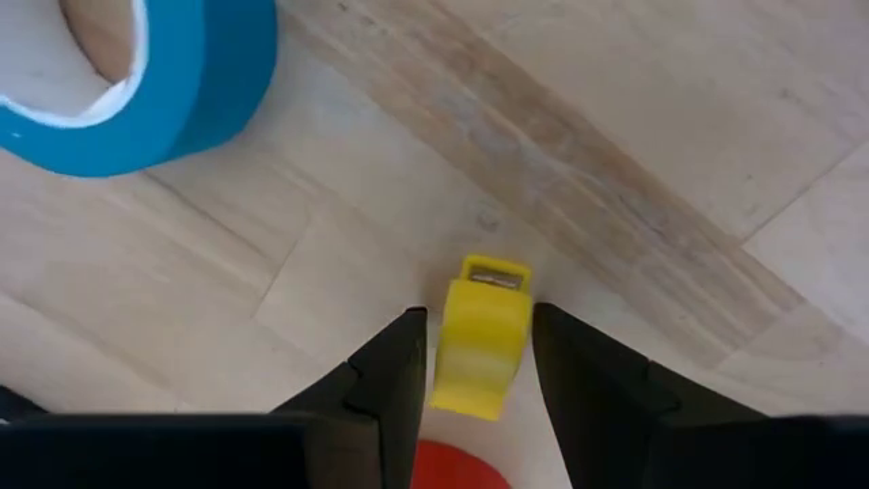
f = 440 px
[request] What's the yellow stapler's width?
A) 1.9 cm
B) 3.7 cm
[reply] A)
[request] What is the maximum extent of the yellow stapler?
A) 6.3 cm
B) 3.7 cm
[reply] B)
